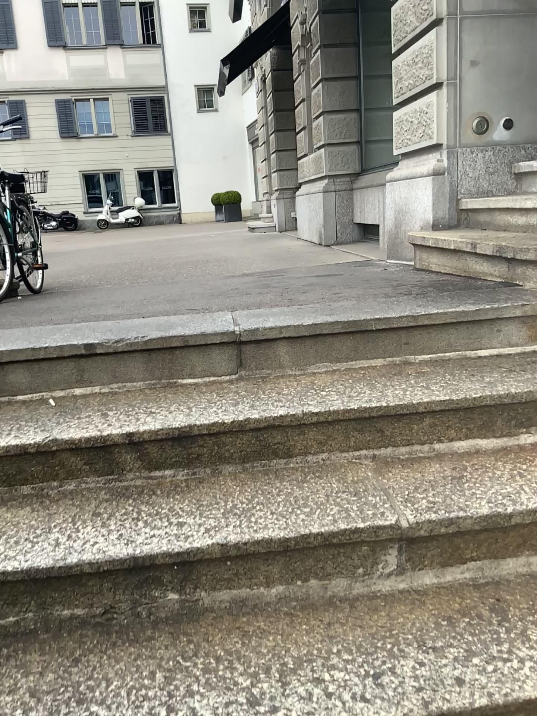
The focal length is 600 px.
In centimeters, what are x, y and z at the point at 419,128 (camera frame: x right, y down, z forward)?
(92, -134, 360)

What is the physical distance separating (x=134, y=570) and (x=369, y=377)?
901 millimetres

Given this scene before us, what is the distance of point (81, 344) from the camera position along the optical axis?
188 cm

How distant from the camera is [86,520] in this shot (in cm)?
143

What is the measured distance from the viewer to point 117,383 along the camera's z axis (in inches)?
72.6

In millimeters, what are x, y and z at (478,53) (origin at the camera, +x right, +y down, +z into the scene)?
(1146, -1614, 3238)

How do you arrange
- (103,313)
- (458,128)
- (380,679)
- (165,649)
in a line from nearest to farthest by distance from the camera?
(380,679)
(165,649)
(103,313)
(458,128)

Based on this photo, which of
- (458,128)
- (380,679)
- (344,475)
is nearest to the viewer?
(380,679)

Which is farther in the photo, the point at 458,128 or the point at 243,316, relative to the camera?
the point at 458,128

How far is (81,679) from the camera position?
3.98 ft

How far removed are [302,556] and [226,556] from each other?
0.58ft

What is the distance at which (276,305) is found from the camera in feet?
7.25

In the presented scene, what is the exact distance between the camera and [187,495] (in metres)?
1.53

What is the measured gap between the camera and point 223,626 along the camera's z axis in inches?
51.2

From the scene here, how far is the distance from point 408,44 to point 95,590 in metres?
3.51

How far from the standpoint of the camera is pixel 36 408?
1.75 m

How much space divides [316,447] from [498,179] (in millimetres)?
2411

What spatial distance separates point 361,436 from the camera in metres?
1.68

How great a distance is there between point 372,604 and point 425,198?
9.04ft

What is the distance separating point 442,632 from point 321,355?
0.94m

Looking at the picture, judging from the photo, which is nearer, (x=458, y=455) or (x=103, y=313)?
(x=458, y=455)

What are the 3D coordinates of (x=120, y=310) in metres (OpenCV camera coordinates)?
(-0.59, -0.16, 2.38)

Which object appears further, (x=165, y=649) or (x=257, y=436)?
(x=257, y=436)
